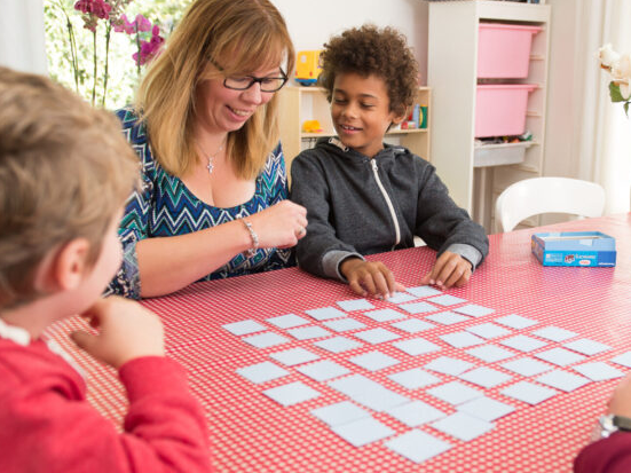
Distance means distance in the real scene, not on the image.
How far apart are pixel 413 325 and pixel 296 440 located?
0.49 metres

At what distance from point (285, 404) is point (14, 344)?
0.43 metres

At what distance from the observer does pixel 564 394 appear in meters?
1.11

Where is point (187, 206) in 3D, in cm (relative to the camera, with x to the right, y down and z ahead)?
(-30, -7, 186)

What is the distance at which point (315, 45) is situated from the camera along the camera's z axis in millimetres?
3988

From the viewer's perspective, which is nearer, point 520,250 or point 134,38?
point 520,250

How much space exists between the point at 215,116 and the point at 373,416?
42.1 inches

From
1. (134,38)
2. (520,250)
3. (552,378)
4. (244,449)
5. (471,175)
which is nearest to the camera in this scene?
(244,449)

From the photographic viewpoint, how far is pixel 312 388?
44.6 inches

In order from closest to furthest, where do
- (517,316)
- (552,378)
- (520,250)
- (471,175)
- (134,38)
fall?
(552,378), (517,316), (520,250), (134,38), (471,175)

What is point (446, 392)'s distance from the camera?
1.11 metres

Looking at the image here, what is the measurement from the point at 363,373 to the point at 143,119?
945 millimetres

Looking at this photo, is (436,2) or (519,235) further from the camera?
(436,2)

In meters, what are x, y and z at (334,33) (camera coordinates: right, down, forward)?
(0.11, -1.06, 4.01)

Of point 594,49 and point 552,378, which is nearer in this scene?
point 552,378

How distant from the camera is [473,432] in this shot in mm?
981

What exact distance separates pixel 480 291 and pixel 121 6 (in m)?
1.93

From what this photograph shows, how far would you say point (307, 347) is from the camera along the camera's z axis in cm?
130

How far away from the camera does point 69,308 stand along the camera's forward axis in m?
0.83

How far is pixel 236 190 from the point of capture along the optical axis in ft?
6.50

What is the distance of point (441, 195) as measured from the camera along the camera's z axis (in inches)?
89.7

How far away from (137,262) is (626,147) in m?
3.15

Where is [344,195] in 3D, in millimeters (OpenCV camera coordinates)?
(86, -120, 2230)
